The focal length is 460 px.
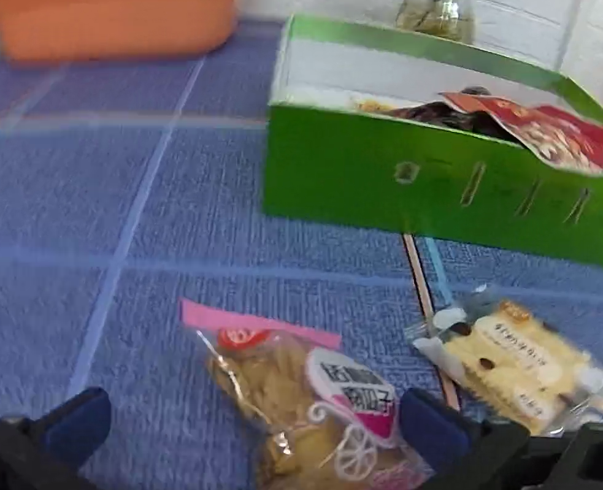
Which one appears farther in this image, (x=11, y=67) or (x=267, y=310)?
(x=11, y=67)

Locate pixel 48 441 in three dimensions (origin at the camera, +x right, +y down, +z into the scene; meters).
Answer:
(-0.059, 0.045, 0.088)

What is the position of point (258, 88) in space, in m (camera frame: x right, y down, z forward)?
(-0.036, -0.140, 0.392)

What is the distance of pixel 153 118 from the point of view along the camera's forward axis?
331mm

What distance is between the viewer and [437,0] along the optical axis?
51.6 cm

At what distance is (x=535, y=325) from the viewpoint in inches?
7.48

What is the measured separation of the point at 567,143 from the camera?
0.219 meters

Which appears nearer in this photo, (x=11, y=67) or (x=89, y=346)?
(x=89, y=346)

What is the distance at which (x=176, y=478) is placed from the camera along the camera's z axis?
0.138 metres

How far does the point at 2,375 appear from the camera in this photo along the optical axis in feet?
0.507

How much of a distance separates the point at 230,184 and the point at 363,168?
86 mm

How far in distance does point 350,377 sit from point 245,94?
0.989 feet

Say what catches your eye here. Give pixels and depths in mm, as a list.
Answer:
- cracker pack (510, 365): 169 mm
- pink-edged chip bag (308, 421): 128 mm
- orange basin (118, 10): 383 mm
- green box (449, 181): 228 mm

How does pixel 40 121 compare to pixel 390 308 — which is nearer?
pixel 390 308

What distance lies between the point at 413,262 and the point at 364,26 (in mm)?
233

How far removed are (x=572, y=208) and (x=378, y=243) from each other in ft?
0.386

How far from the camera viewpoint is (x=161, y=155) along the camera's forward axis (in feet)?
0.949

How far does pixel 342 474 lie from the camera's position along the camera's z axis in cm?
11.8
